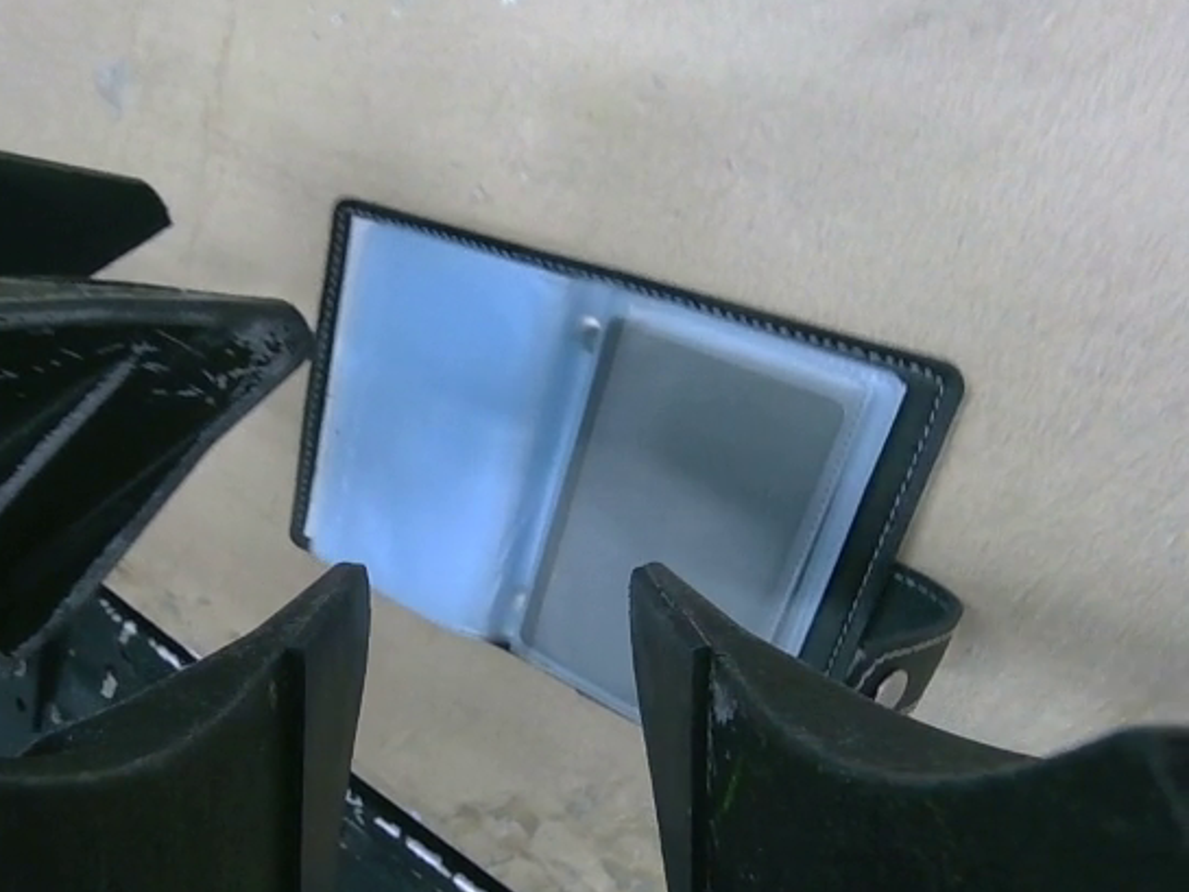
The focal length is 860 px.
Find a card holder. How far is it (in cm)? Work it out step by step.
Position in the image: (531, 426)
Opposite edges: (573, 684), (680, 290)
Span in the image = √((680 − 573)² + (684 − 290)²) = 408 px
Physical span ≈ 9.9 cm
Distance = focal length × physical span ÷ span in the image = 860 × 9.9 ÷ 408 = 20.9 cm
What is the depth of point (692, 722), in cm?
10.1
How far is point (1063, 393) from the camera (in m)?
0.156
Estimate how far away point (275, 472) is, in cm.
27.0
